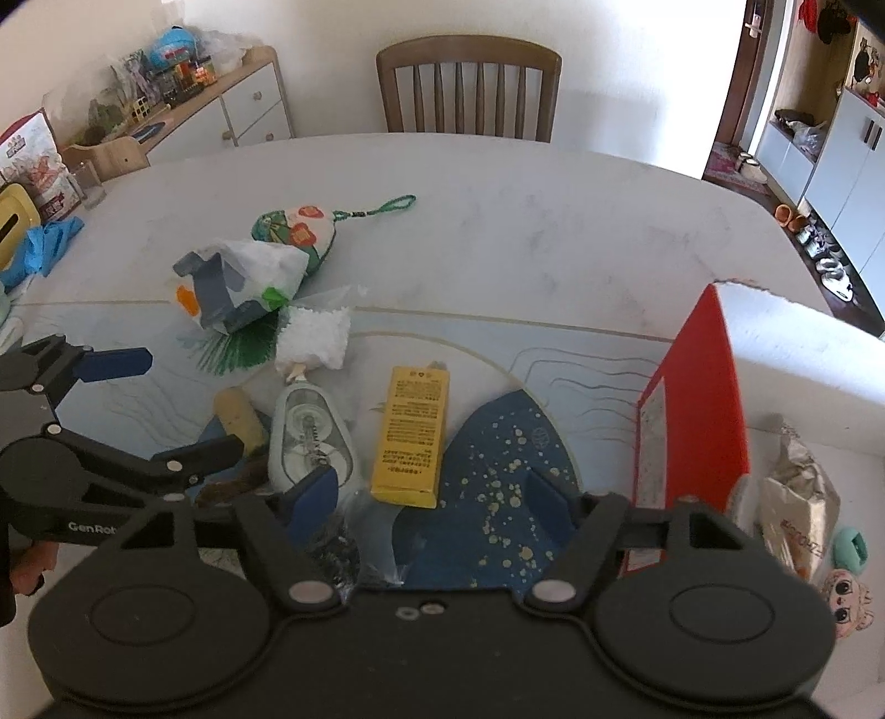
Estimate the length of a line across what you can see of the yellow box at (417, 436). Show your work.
Actual span ~ 3.3 cm
Opposite edges: (379, 432), (444, 439)
Span in the image = sqrt((444 - 379)**2 + (439 - 432)**2) = 65 px
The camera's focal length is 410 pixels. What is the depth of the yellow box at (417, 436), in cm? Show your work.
Distance = focal length * actual span / span in the image = 410 * 3.3 / 65 = 20.8 cm
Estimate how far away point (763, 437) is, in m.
0.21
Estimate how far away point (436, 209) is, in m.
0.36
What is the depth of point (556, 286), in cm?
30.0
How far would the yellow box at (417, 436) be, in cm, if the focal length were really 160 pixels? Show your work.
Distance = focal length * actual span / span in the image = 160 * 3.3 / 65 = 8.1 cm
